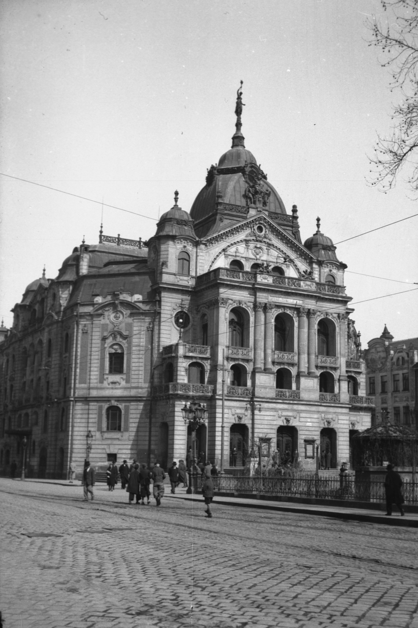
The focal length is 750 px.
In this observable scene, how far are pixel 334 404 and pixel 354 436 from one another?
27874mm

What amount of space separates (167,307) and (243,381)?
7.99 metres

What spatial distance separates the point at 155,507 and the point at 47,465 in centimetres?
3511

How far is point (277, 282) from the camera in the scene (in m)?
57.2

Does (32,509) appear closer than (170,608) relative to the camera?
No

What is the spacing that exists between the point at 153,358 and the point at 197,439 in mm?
6874

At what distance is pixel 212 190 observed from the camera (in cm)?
6431

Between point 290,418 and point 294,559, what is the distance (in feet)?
141

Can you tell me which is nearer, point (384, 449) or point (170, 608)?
point (170, 608)

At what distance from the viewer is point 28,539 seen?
15719mm

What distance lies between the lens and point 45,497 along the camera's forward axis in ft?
106

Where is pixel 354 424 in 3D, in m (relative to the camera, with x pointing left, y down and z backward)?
(-11.93, 9.09, -61.56)

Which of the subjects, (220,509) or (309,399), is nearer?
(220,509)

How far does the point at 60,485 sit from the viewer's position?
48750mm

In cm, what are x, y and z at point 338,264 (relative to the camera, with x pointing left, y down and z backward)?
(-1102, -425, -6400)

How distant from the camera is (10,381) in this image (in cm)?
7606

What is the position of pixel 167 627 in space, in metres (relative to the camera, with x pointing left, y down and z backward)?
(0.46, 3.43, -8.20)

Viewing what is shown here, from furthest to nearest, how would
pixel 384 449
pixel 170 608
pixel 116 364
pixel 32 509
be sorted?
pixel 116 364 → pixel 384 449 → pixel 32 509 → pixel 170 608

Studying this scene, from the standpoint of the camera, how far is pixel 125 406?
55844mm

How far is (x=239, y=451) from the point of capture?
177 feet

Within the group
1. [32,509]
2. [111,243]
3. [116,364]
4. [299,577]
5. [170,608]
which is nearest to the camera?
[170,608]

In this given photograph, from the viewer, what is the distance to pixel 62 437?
193 ft

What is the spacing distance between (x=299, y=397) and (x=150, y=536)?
133 feet
